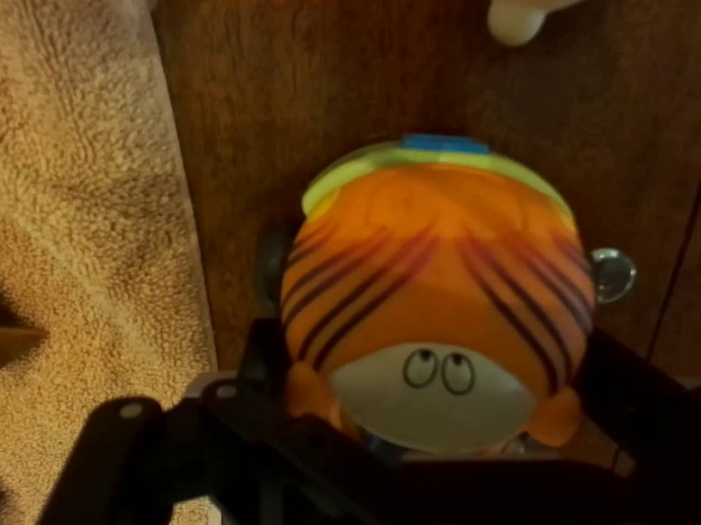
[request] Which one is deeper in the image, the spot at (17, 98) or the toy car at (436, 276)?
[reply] the spot at (17, 98)
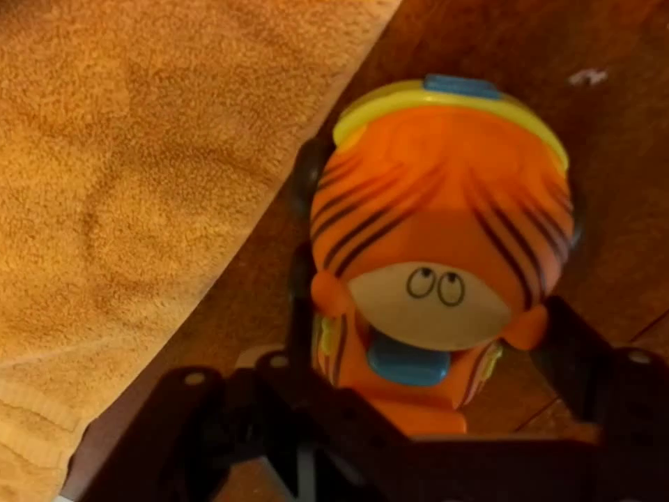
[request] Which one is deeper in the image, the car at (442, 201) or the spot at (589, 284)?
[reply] the spot at (589, 284)
